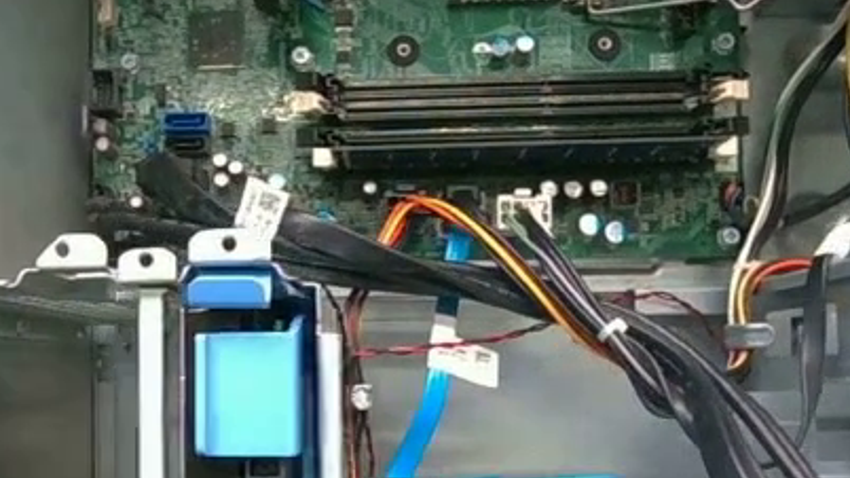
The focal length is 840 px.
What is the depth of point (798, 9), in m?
0.311
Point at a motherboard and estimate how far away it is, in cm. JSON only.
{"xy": [343, 20], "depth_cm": 31.8}
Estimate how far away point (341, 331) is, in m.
0.264
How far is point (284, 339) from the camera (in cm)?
17.7
